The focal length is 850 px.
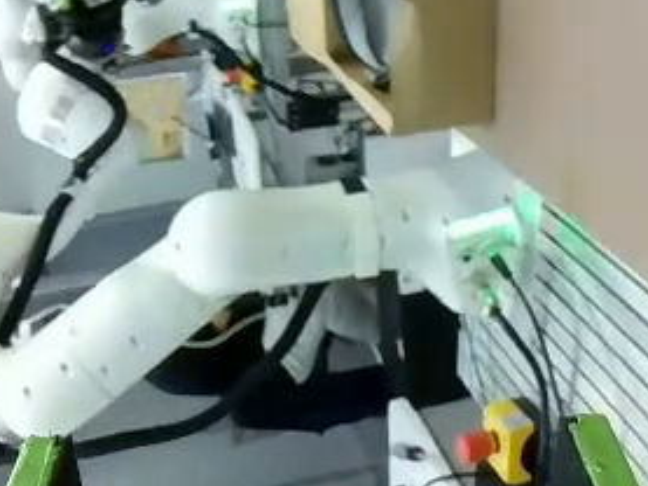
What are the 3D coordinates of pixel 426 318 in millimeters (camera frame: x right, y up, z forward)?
(290, -213, 2383)

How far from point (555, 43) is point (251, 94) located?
211.7cm

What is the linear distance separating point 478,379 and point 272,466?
2845 millimetres

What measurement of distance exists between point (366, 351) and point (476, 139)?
246.1cm

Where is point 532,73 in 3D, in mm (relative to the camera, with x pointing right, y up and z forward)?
(147, 118, 583)

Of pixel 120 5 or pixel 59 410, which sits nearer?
pixel 59 410

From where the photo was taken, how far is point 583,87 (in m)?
0.518

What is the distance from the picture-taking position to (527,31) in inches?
22.69

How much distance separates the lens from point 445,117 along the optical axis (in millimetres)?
645

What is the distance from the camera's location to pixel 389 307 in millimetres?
2484

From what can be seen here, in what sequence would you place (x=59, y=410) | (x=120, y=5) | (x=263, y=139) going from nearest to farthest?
(x=59, y=410), (x=120, y=5), (x=263, y=139)

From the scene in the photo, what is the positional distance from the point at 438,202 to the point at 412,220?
0.037 m

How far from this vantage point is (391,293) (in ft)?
8.021

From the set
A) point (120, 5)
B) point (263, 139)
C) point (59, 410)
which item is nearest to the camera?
point (59, 410)

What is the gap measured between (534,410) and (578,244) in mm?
246

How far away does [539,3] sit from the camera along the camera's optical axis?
0.551 metres

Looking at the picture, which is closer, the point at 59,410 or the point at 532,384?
the point at 59,410

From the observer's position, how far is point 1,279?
978 mm

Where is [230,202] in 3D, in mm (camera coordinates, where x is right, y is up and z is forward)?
(-99, 43, 898)

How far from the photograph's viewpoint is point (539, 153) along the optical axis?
59.4 centimetres

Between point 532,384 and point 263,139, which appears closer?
point 532,384

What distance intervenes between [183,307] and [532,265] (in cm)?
38.6

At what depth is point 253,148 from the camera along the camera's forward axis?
2.560m
